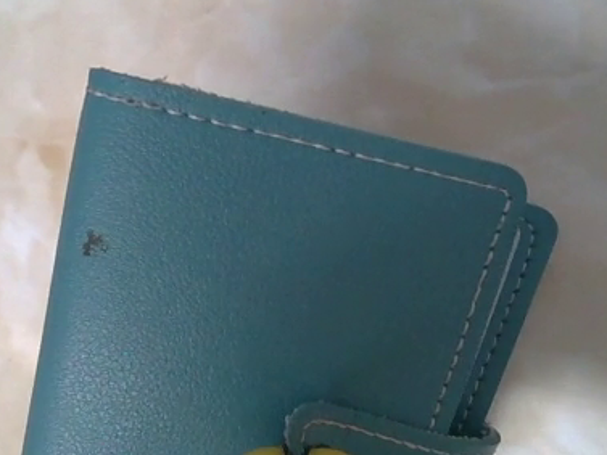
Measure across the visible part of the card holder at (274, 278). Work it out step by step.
True span ≈ 7.1 cm
Edges: (44, 339), (483, 419)
Apparent span = sqrt((483 - 44)^2 + (419 - 339)^2) = 446 px
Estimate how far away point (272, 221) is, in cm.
8.8
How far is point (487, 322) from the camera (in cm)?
9.3
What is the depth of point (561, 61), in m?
0.117
